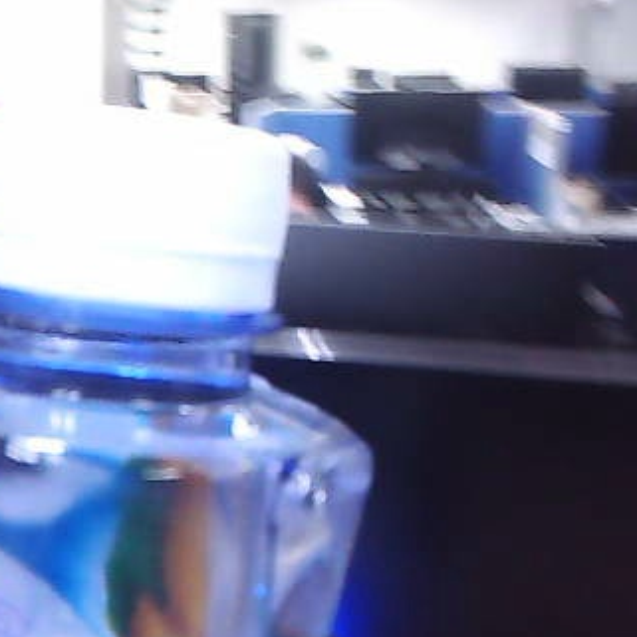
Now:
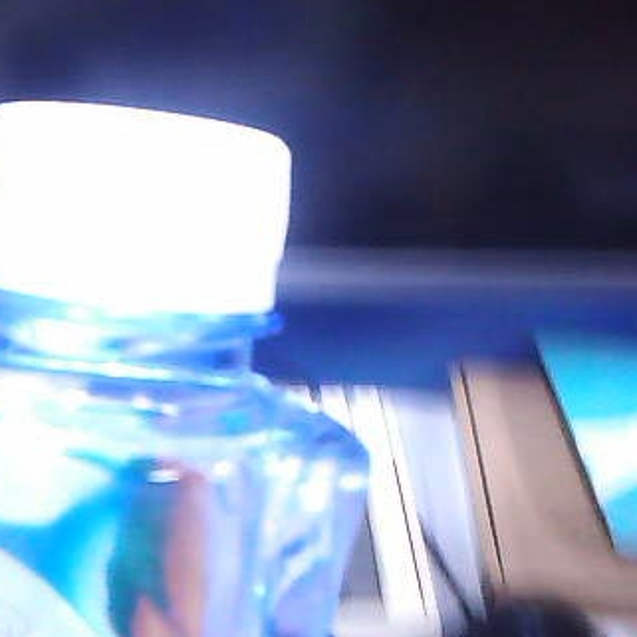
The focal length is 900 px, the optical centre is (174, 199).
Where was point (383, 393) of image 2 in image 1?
out of view
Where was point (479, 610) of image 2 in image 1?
out of view
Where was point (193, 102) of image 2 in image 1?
out of view
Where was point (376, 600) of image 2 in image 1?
out of view
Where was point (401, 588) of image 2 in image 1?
out of view
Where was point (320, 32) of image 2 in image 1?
out of view
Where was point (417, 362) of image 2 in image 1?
out of view
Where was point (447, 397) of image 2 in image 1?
out of view
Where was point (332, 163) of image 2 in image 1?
out of view
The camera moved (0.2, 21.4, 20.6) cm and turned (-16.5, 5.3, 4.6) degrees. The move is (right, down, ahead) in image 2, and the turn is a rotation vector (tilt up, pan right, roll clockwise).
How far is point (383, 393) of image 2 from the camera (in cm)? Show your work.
In image 1: out of view, so can't triangulate
Depth by eye ≈ 61.0 cm
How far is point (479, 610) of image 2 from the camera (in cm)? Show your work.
In image 1: out of view, so can't triangulate
Depth by eye ≈ 44.4 cm
